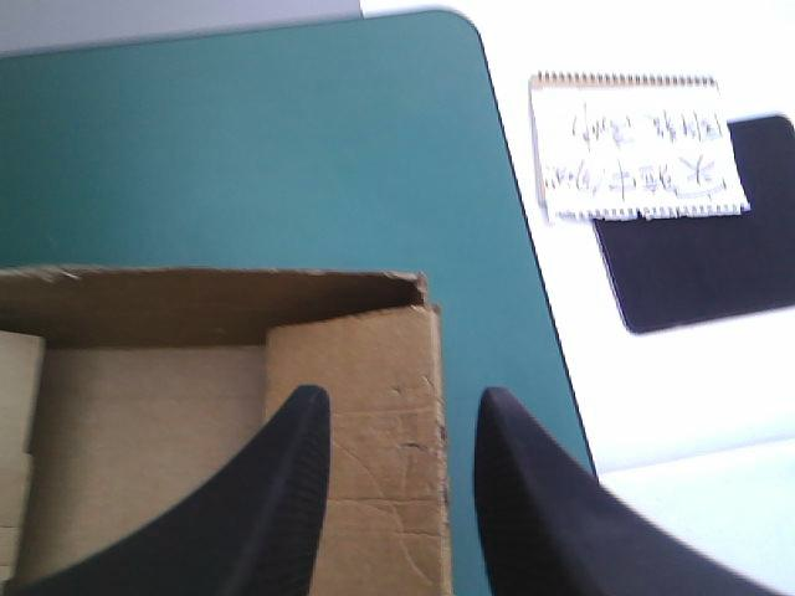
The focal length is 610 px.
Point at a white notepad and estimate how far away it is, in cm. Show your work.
Location: (634, 149)
Endpoints: (533, 147), (729, 140)
Size in the image = sqrt((729 - 533)^2 + (147 - 140)^2) = 196 px
Physical size: about 15.1 cm
Depth = focal length * physical size / size in the image = 610 * 15.1 / 196 = 47.0 cm
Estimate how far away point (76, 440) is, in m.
0.35
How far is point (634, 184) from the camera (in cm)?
45.7
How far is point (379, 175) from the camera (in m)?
0.43
